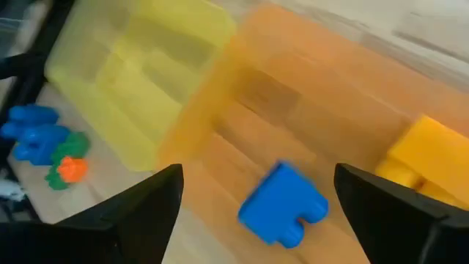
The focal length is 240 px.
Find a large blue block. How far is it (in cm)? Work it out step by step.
Pixel: (282, 204)
Edges: (259, 238), (310, 180)
Apparent size = √((310 − 259)² + (238 − 180)²) = 77 px
Real size ≈ 6.4 cm
Distance = focal length × real size / apparent size = 240 × 6.4 / 77 = 19.9 cm
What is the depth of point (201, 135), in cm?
27.4
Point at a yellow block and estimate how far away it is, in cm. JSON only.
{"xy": [424, 158], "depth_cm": 17.0}
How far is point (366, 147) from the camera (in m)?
0.216
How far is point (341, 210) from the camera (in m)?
0.217
